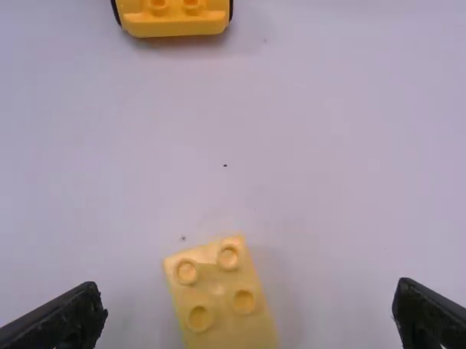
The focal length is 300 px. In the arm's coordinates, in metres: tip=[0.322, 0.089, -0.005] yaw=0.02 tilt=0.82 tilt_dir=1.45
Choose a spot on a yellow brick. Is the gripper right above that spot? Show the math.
Yellow brick: pixel (221, 313)
Where the gripper would land: (242, 297)
Gap right in the image ≈ -0.007 m
Gap up in the image ≈ -0.005 m
Image right, in the arm's axes = (cos(yaw), sin(yaw)) = (cos(0.02), sin(0.02)) = (1.000, 0.020)
Image up, in the arm's axes = (-sin(yaw), cos(yaw)) = (-0.020, 1.000)
Move = gap right × image right + gap up × image up = -0.007 × (1.000, 0.020) + (-0.005) × (-0.020, 1.000) = (-0.007, -0.005) m
Target = tip + move = (0.322, 0.089) + (-0.007, -0.005) = (0.315, 0.084) m
Length of the move = √((-0.007)² + (-0.005)²) = 0.009 m
Lined up (within 0.02 m)? 0.009 < 0.02, so yes
